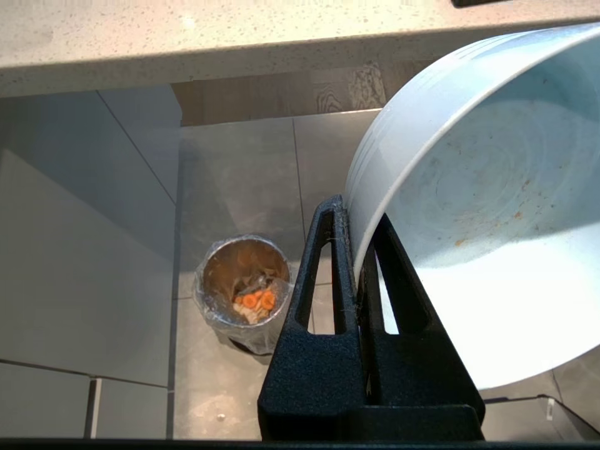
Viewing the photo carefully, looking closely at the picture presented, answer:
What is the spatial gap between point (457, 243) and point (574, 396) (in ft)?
3.557

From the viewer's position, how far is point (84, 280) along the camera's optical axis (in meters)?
0.645

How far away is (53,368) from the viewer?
0.545 metres

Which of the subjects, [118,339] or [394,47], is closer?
[394,47]

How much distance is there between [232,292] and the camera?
1.049 m

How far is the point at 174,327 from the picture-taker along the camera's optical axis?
3.650 ft

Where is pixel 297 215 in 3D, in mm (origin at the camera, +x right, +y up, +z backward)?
(-6, 28, -1238)

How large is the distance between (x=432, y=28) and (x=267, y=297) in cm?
83.3

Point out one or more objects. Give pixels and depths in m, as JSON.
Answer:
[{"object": "small round pale-blue dish", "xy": [532, 206], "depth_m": 0.202}, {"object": "small shiny metal trash bin", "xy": [242, 289], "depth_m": 1.097}, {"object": "grey tiled floor", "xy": [238, 182], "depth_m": 1.291}]

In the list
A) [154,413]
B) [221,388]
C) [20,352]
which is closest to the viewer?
[20,352]

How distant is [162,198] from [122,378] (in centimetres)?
46.4

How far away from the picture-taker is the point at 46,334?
540 mm

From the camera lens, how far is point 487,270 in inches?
8.37

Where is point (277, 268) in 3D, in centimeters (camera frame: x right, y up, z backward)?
(-5.1, -10.2, -94.6)

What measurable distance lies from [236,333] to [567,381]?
2.812 feet

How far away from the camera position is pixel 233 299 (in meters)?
1.088

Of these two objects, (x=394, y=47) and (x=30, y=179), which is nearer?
(x=394, y=47)

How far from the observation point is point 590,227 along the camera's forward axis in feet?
0.638
